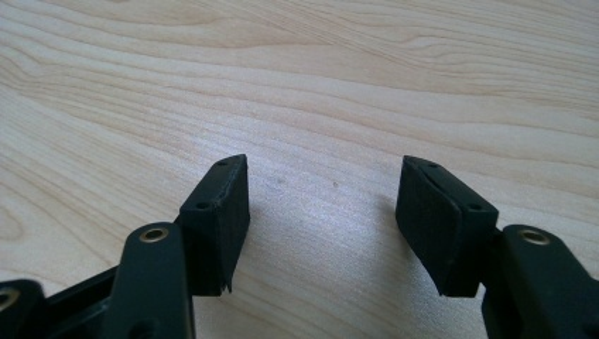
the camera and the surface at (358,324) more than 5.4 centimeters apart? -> Yep
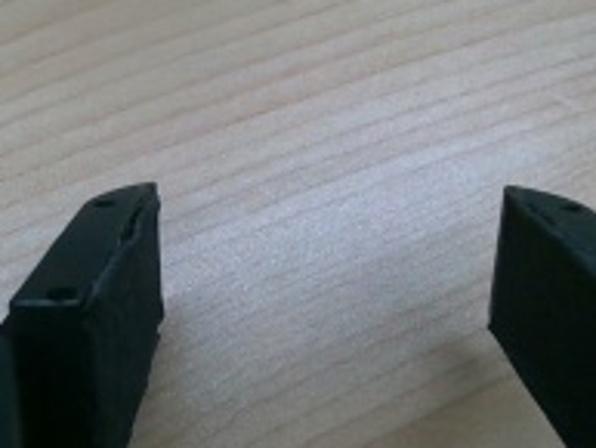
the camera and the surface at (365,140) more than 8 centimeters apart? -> Yep
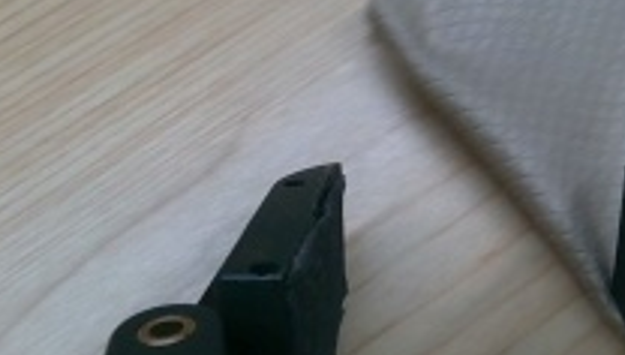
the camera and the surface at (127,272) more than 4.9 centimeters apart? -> Yep
